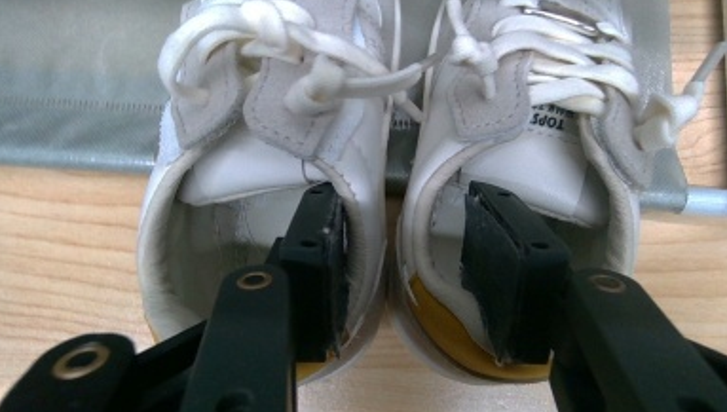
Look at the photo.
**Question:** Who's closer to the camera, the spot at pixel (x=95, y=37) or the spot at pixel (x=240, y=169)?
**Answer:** The spot at pixel (x=240, y=169).

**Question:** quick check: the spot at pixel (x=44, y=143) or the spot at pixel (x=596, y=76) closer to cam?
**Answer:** The spot at pixel (x=596, y=76).

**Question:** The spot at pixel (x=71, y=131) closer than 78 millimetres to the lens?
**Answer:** No.

